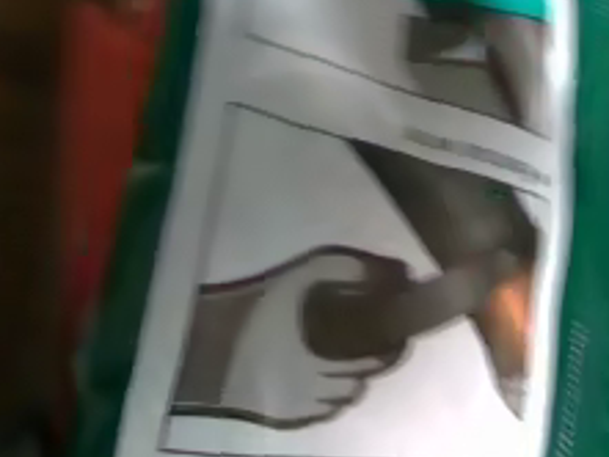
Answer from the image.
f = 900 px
From this vantage point, how far off is the surface at (x=4, y=128)? (Unit: cm)
13.5 centimeters
Quick one: depth of the surface at (x=50, y=53)? (Unit: cm)
13.4 centimeters
Kindly provide the distance between the surface at (x=42, y=139) and the surface at (x=50, y=53). (Unit: cm)
1.2 centimeters
How far is the surface at (x=12, y=265) from the surface at (x=4, y=128)? (Unit: cm)
1.9 centimeters
Checking: how far is the surface at (x=42, y=139) from my camera right now? (Unit: cm)
13.4 centimeters
How far does the camera sit from the surface at (x=12, y=265)? (Unit: cm)
13.4 centimeters
